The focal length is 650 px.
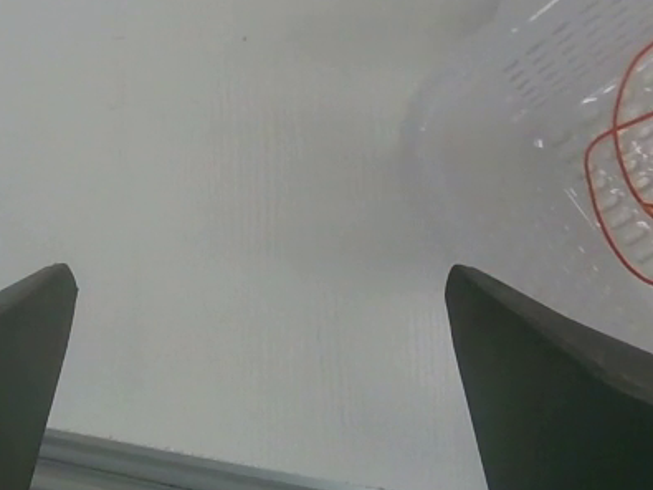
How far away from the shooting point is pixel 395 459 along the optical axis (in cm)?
37.9

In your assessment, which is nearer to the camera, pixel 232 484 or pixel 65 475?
pixel 232 484

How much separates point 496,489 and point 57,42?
1.246 feet

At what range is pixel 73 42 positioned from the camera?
38.9cm

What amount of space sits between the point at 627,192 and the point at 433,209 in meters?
0.090

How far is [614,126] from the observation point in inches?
12.06

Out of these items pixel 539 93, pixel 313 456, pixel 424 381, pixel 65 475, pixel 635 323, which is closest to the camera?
pixel 539 93

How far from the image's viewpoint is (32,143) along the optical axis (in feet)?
1.352

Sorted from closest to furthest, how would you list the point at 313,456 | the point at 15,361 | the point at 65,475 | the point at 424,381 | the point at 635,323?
the point at 15,361
the point at 635,323
the point at 424,381
the point at 313,456
the point at 65,475

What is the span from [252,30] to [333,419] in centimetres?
22.9

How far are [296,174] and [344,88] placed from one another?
54 mm

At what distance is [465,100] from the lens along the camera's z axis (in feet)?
0.790

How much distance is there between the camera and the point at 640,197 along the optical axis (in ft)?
1.017

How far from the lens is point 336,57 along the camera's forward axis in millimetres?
344

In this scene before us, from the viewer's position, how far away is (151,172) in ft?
1.277

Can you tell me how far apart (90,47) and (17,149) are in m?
0.091

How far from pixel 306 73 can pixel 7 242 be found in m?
0.247

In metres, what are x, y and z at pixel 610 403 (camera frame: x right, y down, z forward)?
(0.035, 0.019, 0.084)

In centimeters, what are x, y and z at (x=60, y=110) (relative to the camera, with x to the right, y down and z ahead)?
(-17.3, -8.8, 40.1)

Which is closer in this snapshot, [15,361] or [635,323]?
[15,361]

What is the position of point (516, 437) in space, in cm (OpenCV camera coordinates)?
(3.2, 3.2, 11.4)

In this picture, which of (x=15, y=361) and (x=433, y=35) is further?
(x=433, y=35)

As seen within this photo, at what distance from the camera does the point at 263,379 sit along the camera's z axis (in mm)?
393
